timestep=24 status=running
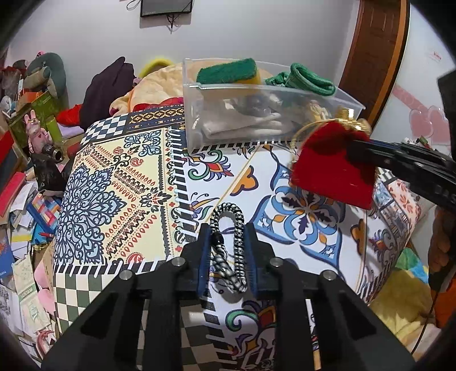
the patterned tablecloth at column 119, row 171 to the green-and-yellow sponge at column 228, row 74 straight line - 14.9 centimeters
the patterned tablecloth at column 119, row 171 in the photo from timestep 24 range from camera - 16.3 centimeters
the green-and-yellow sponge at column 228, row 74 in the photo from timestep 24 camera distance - 14.4 centimeters
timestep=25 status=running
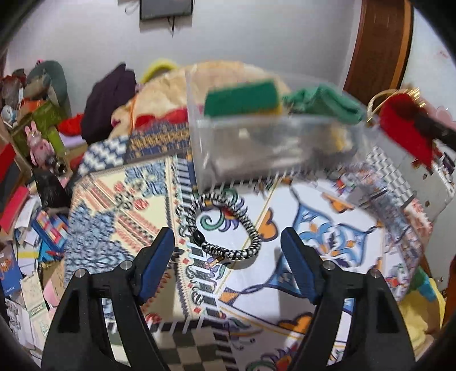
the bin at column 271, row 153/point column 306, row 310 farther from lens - The bin at column 271, row 153
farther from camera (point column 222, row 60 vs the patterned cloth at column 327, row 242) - Point column 222, row 60
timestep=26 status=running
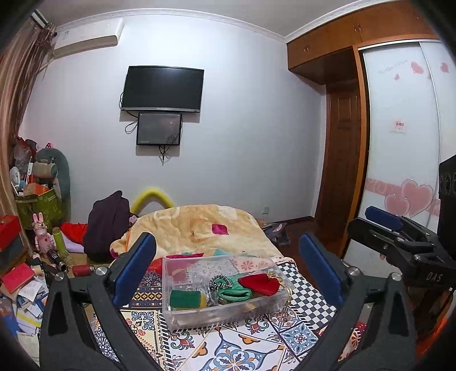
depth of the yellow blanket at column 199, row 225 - 87.5 centimeters
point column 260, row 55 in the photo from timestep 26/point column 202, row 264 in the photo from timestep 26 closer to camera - Point column 202, row 264 in the photo from timestep 26
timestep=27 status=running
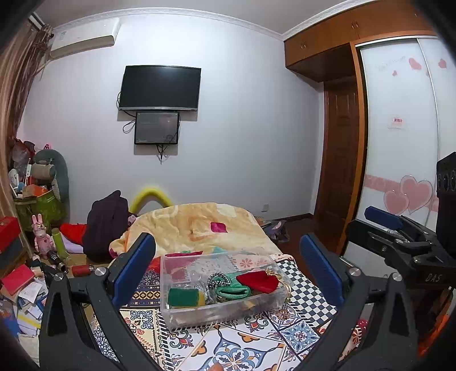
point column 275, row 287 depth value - 27.9 centimeters
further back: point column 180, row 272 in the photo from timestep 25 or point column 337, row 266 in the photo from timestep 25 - Point column 180, row 272 in the photo from timestep 25
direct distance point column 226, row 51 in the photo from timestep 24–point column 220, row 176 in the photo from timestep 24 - 157.7 centimeters
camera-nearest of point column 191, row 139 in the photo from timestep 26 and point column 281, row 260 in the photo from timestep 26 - Point column 281, row 260 in the photo from timestep 26
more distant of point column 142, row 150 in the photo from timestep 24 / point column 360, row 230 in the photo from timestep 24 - Point column 142, row 150 in the photo from timestep 24
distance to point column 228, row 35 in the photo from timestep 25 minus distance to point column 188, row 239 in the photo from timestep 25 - 93.3 centimeters
